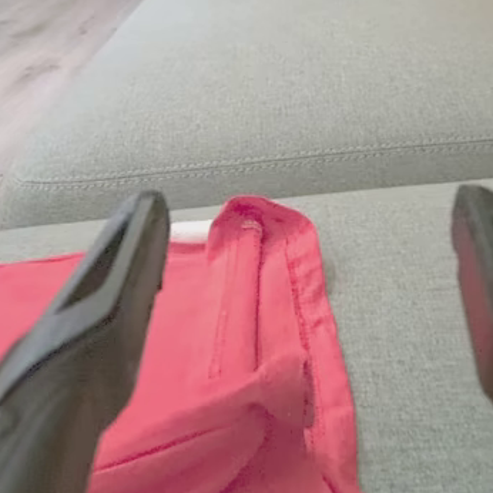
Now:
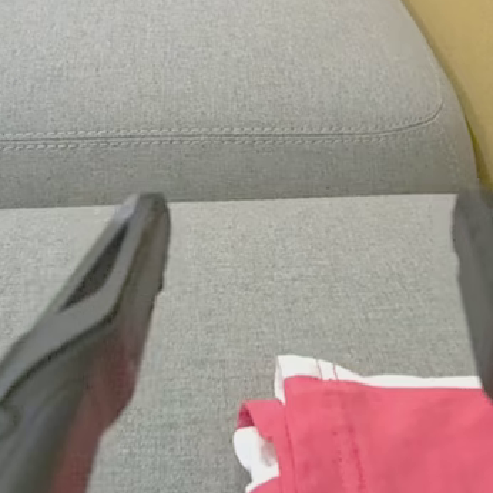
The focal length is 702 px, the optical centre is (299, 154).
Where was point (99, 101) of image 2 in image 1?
[313, 129]
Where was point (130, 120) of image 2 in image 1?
[339, 140]
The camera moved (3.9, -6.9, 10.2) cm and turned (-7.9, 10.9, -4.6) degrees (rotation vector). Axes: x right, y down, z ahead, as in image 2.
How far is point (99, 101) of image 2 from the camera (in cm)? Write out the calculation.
In image 1: (313, 129)
Lens distortion: small
With the camera's turn undone = (313, 129) rotated by (7.9, -10.9, 4.6) degrees = (183, 25)
Disparity in x = 183 − 99 = 84 px
Pixels from centre = 183 − 299 = -116 px
Depth = (focal length × move right − pixels from centre × move ahead) / disparity = (702 × 3.9 − (-116) × 10.2) / 84 = (2737.8 − (-1183.2)) / 84 = 3921 / 84 = 46.7 cm
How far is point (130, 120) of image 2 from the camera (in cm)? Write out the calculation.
In image 1: (339, 140)
Lens distortion: small
With the camera's turn undone = (339, 140) rotated by (7.9, -10.9, 4.6) degrees = (209, 40)
Disparity in y = 40 − 120 = -80 px
Pixels from centre = 40 − 154 = -114 px
Depth = (focal length × move down − pixels from centre × move ahead) / disparity = (702 × (-6.9) − (-114) × 10.2) / (-80) = (-4843.8 − (-1162.8)) / (-80) = -3681 / (-80) = 46.0 cm
